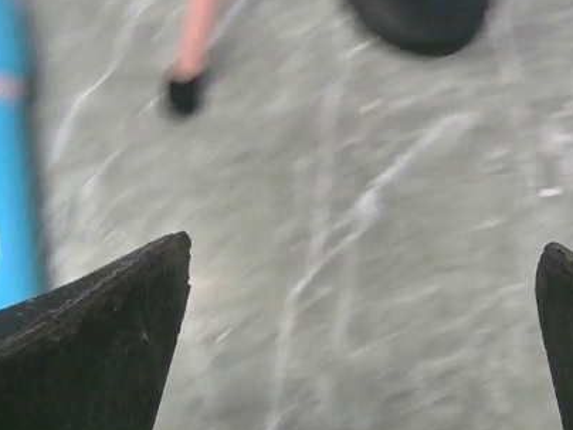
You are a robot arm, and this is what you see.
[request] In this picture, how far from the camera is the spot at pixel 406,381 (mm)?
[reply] 339 mm
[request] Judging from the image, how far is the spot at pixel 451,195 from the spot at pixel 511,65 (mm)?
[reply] 101 mm
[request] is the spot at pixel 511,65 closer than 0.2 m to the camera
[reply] no
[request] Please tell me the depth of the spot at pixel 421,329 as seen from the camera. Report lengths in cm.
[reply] 34.6 cm
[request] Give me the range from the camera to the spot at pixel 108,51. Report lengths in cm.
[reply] 35.7 cm
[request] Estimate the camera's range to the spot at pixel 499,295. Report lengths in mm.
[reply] 353 mm
